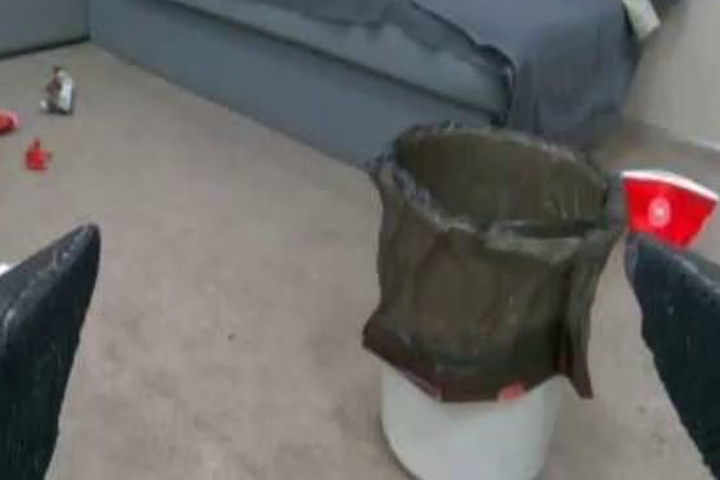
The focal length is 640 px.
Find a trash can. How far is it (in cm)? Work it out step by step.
Location: (506, 355)
Opposite edges: (376, 310), (590, 317)
Apparent size = sqrt((590 - 376)^2 + (317 - 310)^2) = 214 px
Physical size: about 20.1 cm
Distance from the camera = focal length * physical size / apparent size = 640 * 20.1 / 214 = 60.1 cm
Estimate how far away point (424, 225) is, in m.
0.57
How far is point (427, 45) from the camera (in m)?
1.13
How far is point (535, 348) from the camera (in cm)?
58.7
